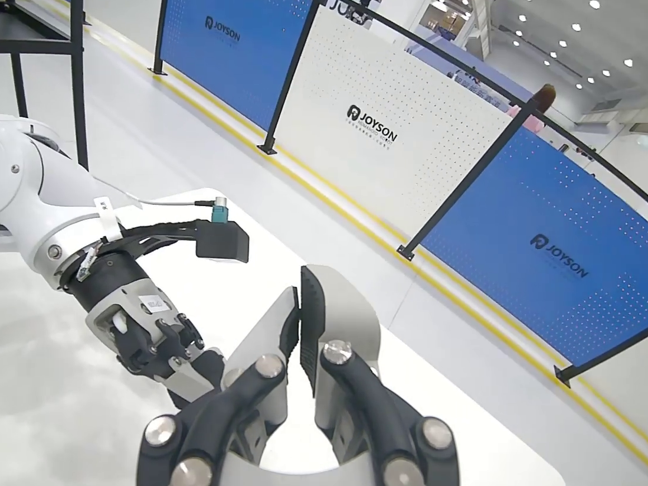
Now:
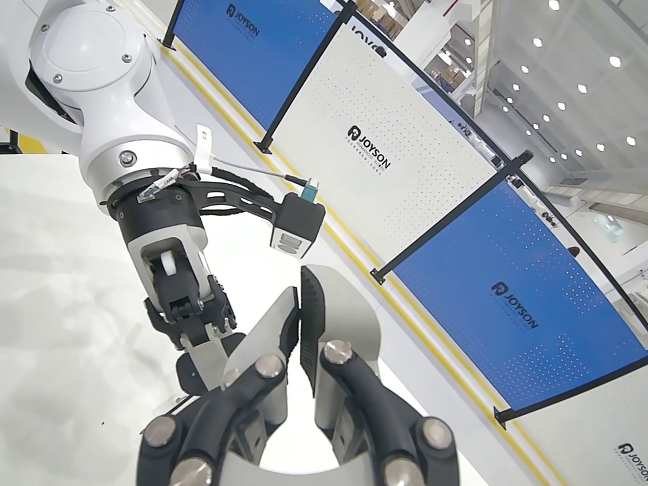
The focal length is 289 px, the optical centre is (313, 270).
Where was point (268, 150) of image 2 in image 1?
[272, 150]
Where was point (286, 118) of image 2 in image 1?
[283, 114]
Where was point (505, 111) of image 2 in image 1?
[516, 46]
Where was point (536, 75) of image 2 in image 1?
[541, 0]
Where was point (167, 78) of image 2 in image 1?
[165, 105]
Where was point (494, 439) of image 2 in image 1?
[558, 399]
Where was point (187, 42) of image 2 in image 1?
[176, 64]
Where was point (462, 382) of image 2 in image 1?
[516, 345]
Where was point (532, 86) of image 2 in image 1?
[540, 13]
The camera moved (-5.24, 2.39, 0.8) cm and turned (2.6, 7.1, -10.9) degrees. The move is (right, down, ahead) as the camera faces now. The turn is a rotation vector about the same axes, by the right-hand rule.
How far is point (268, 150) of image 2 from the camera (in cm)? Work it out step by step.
Same point in image 1: (272, 150)
Lens distortion: small
With the camera's turn undone = (272, 150) rotated by (-2.6, -7.1, 10.9) degrees = (259, 154)
Parallax in x = 259 - 268 = -9 px, too small to triangulate
Estimated depth ≈ 202.9 cm
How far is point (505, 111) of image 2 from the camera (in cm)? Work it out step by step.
Same point in image 1: (516, 46)
Lens distortion: too large to triangulate
Estimated depth ≈ 664.9 cm
